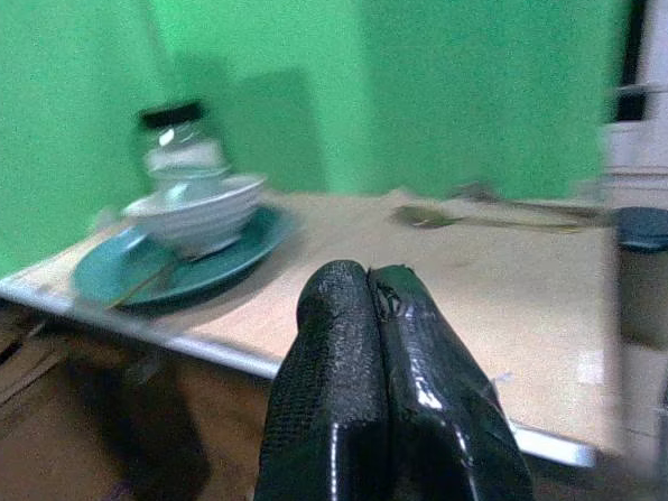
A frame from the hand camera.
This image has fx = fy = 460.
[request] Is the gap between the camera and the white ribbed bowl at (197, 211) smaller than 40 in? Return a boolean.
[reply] true
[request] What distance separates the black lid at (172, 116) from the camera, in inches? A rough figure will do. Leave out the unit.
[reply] 24
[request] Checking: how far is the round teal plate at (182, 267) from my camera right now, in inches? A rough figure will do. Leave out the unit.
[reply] 19
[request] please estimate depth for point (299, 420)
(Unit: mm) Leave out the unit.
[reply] 61
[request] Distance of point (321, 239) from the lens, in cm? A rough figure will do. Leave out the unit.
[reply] 51
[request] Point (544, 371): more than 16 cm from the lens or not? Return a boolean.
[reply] true
